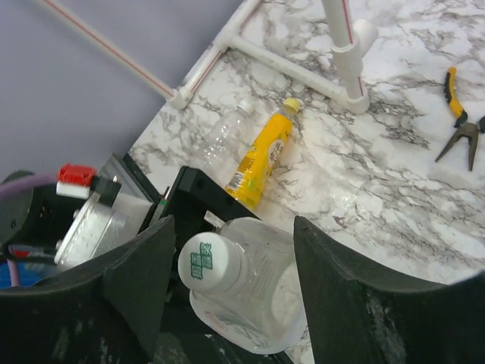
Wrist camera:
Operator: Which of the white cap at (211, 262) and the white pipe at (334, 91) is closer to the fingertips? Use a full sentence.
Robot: Measured against the white pipe at (334, 91) and the white cap at (211, 262), the gripper tips sit closer to the white cap.
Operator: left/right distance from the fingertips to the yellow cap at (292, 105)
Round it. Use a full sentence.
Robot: The lateral shift required before the jaws line up with the yellow cap at (292, 105) is 9 cm to the right.
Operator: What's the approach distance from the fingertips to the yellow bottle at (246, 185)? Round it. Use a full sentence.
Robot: The axial distance from the jaws to the yellow bottle is 23 cm.
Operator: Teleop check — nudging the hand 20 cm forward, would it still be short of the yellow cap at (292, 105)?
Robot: Yes
